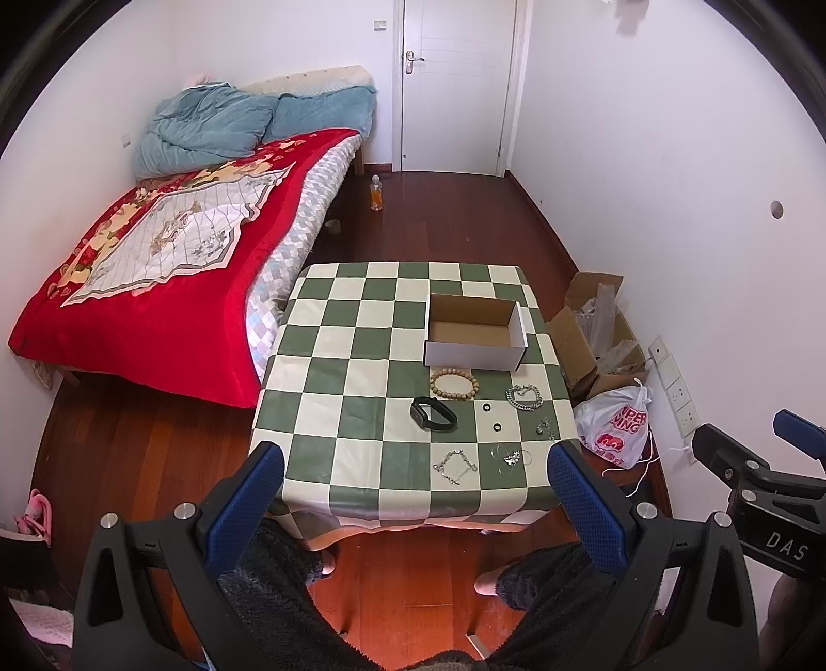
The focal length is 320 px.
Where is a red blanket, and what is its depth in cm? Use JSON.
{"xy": [193, 331], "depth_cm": 62.7}
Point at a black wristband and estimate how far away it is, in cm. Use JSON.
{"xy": [432, 413], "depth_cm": 53.1}
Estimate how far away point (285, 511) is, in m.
0.437
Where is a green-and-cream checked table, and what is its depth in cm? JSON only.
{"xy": [361, 361], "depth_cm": 59.4}
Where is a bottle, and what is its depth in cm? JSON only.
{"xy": [377, 192], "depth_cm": 178.9}
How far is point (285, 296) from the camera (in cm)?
74.7
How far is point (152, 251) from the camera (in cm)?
82.5
